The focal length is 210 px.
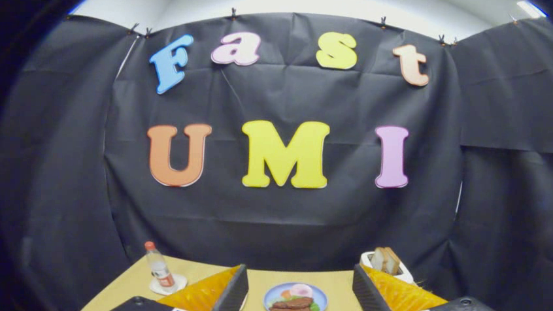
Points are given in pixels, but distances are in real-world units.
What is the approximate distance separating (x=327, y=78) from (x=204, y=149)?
0.628 metres

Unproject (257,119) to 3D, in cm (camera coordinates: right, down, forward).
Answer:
(-8.1, -17.1, 85.3)

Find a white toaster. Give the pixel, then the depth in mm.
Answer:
(404,273), 408 mm

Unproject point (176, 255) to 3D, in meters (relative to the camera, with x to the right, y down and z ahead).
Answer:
(-0.513, 0.528, 0.826)

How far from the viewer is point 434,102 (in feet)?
2.582

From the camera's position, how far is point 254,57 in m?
0.866

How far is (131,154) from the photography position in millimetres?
856

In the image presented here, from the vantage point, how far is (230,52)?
2.866 feet

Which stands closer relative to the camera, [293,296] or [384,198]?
[293,296]

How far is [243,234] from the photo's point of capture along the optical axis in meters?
0.828

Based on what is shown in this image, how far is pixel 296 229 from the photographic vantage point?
2.697 ft

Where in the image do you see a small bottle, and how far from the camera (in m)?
(159,267), 0.478 m

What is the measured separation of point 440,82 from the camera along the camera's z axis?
786 millimetres

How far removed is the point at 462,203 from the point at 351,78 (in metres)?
0.874

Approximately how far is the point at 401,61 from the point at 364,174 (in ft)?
2.317

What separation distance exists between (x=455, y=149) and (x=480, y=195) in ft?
0.934

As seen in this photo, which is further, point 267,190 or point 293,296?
point 267,190

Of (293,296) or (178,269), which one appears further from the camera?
(178,269)

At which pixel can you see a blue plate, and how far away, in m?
(295, 302), 0.473 m

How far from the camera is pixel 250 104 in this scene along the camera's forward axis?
85.6 centimetres
